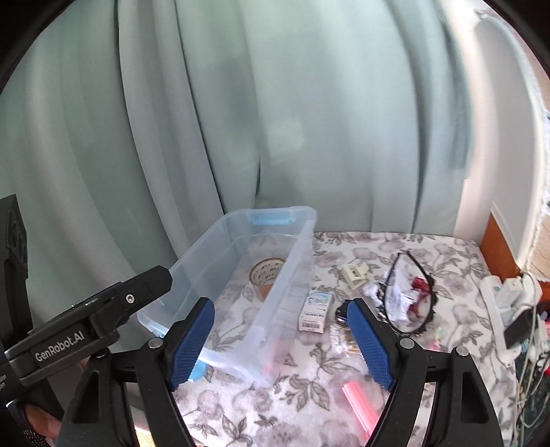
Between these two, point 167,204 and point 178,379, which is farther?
point 167,204

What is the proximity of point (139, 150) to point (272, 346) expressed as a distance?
41.5 cm

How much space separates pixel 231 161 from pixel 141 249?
29.2 cm

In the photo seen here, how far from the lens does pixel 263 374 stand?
0.250 meters

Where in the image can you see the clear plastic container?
(192, 261)

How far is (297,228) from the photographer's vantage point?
1.345ft

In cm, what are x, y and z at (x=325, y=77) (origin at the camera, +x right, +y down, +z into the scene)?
(8.6, -30.9, 29.8)

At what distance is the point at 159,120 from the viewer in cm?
32.6

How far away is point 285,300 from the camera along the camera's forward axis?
276mm

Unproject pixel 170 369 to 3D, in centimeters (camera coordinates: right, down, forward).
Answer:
(-4.0, 4.7, 6.0)

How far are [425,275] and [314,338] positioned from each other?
0.222m

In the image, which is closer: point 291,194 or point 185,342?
point 185,342

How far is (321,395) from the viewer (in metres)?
0.246

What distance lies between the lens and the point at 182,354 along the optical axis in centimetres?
7.0

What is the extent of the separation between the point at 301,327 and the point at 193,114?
48.1 cm

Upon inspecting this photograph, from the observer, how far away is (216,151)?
1.428ft

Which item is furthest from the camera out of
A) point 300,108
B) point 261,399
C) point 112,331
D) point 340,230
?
point 340,230

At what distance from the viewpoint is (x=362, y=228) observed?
51.3 centimetres
